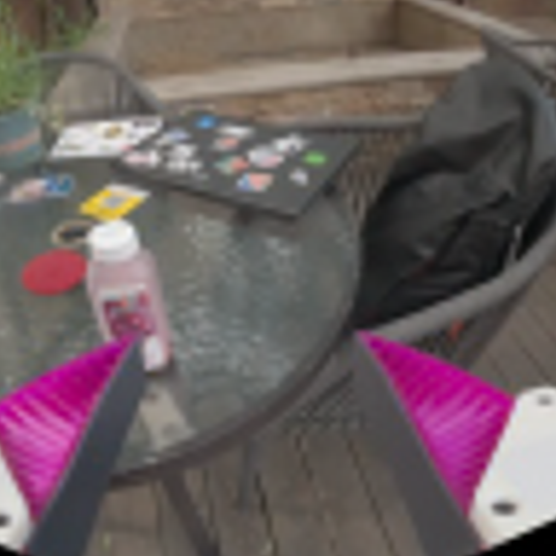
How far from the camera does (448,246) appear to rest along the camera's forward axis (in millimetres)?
672

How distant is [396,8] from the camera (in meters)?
3.42

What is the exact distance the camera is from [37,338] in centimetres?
51.2

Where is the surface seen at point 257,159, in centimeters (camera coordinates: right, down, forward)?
(-3.1, -18.4, 77.4)

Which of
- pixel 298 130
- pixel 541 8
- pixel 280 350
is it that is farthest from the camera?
pixel 541 8

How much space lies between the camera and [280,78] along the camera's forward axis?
198.0cm

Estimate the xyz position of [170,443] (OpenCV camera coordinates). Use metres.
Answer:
(-0.090, 0.151, 0.426)

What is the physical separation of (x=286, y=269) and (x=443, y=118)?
360 mm

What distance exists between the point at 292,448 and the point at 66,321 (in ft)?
2.52

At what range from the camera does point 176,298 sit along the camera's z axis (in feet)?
1.87

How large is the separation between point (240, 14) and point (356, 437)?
10.043 feet

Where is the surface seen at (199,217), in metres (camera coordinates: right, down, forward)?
(-0.108, -0.082, 0.696)

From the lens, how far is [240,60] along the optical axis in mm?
3449

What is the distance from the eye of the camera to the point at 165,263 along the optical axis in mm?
617

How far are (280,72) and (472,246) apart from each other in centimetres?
164.3

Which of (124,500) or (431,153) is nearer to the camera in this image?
(431,153)

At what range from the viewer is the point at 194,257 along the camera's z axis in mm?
629

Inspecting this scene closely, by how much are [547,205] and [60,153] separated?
836 mm

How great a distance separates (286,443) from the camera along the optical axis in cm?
117.2

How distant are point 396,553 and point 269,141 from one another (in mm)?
874

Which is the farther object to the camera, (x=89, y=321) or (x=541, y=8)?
(x=541, y=8)

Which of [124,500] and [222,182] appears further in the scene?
[124,500]

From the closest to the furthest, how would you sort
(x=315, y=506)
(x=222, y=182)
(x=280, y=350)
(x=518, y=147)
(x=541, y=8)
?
1. (x=280, y=350)
2. (x=518, y=147)
3. (x=222, y=182)
4. (x=315, y=506)
5. (x=541, y=8)
